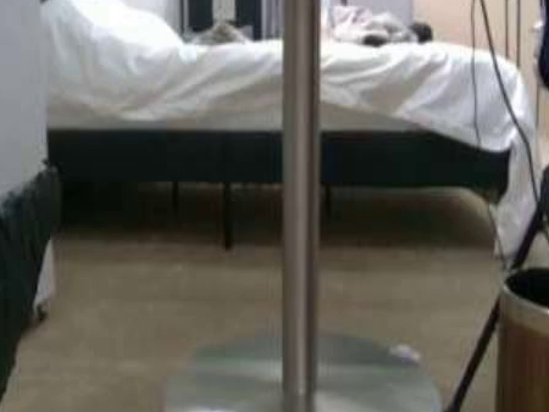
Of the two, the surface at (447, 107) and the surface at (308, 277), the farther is the surface at (447, 107).
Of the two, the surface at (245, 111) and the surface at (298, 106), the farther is the surface at (245, 111).
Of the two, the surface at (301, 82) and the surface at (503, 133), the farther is the surface at (503, 133).
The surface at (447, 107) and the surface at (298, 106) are 128 centimetres apart.
